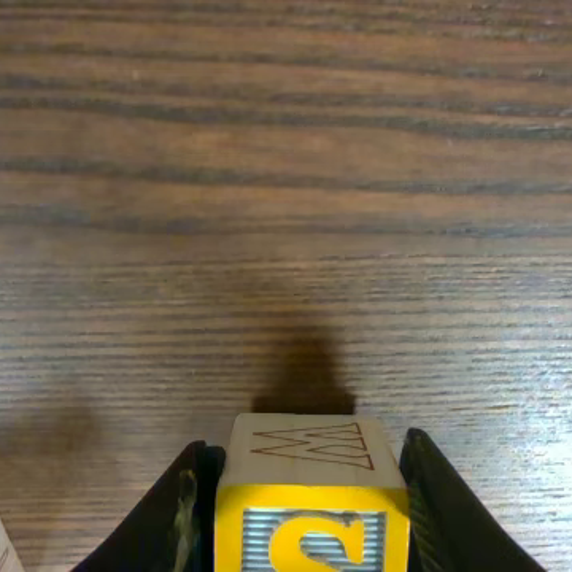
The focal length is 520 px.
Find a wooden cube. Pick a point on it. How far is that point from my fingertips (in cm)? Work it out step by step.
Where the fingertips would meet: at (289, 469), depth ≈ 9.5 cm
Wooden cube: at (313, 491), depth ≈ 7.5 cm
Ahead = object depth - fingertip depth = 7.5 - 9.5 = -2.0 cm
Right of the fingertips ≈ 0.4 cm
Down from the fingertips ≈ -0.4 cm
Straight-line distance = sqrt(ahead^2 + right^2 + down^2) = sqrt((-2.0)^2 + 0.4^2 + (-0.4)^2) = 2.1 cm
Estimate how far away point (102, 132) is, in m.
0.098
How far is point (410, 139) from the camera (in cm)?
10.1
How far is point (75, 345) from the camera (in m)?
0.107
